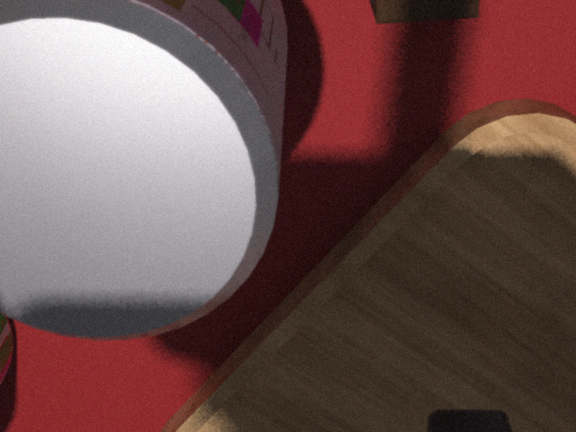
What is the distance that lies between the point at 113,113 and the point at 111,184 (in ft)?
0.046

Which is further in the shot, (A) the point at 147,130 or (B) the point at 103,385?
(B) the point at 103,385

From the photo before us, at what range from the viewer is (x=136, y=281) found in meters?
0.152

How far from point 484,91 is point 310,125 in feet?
0.188

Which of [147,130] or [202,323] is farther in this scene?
[202,323]

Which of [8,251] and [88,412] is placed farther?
[88,412]

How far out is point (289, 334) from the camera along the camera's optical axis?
27.8 cm

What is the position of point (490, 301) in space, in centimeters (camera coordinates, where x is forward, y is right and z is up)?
(28.2, 7.5, -3.2)

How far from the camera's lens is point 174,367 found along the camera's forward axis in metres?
0.303

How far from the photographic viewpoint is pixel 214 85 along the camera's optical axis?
13.3cm

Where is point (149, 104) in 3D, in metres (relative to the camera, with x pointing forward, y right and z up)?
(0.134, -0.024, 0.019)

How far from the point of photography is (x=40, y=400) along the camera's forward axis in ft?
1.024

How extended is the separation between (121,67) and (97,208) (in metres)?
0.028

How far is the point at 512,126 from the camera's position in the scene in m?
0.238

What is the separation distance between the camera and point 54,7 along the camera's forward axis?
0.128 meters

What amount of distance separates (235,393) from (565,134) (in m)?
0.159

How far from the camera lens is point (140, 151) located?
0.139 meters
